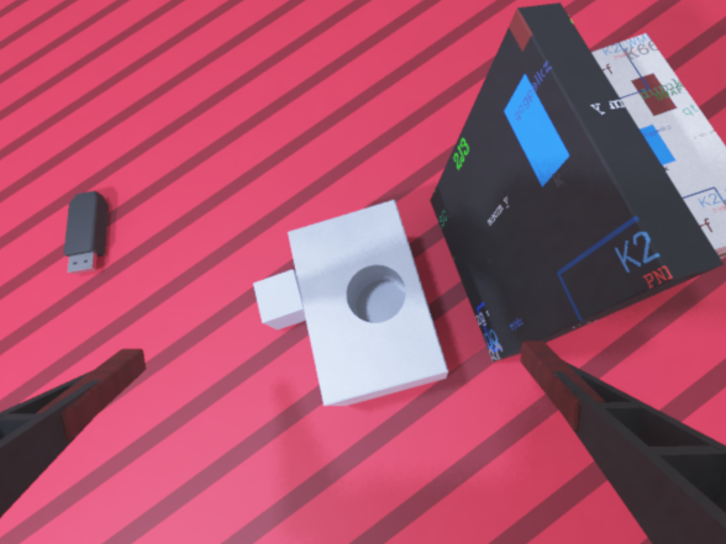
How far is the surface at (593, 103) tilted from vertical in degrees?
around 75 degrees
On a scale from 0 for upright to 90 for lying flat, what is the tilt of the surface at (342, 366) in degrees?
around 90 degrees
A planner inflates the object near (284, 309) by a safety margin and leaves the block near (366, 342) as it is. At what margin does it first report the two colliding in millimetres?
around 6 millimetres
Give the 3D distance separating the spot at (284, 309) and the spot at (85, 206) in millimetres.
around 134 millimetres
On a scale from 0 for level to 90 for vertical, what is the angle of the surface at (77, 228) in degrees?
around 0 degrees
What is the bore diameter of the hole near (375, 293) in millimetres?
around 23 millimetres
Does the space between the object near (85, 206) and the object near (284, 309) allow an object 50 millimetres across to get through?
yep
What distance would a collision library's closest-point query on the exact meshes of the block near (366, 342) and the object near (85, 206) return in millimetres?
around 117 millimetres
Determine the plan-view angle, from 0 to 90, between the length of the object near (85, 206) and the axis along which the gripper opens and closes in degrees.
around 84 degrees
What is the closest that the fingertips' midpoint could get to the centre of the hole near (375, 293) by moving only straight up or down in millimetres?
around 28 millimetres
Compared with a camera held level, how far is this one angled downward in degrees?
around 71 degrees
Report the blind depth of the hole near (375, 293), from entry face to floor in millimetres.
around 22 millimetres
